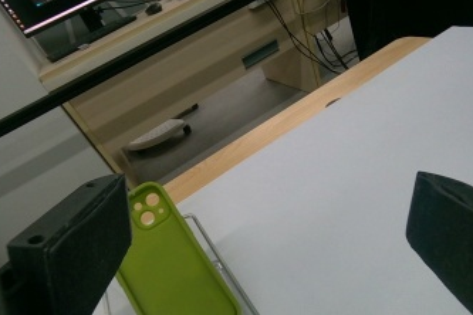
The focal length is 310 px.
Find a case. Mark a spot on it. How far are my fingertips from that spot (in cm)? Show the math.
Where the fingertips would meet: pixel (261, 187), depth ≈ 11.4 cm
Case: pixel (175, 274), depth ≈ 27.6 cm
Ahead = object depth - fingertip depth = 27.6 - 11.4 = 16.2 cm
Right of the fingertips ≈ -6.4 cm
Down from the fingertips ≈ 8.9 cm
Distance = √(ahead² + right² + down²) = √(16.2² + (-6.4)² + 8.9²) = 19.6 cm
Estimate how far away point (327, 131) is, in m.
0.44
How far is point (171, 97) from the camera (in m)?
1.44
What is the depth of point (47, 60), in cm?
138.2
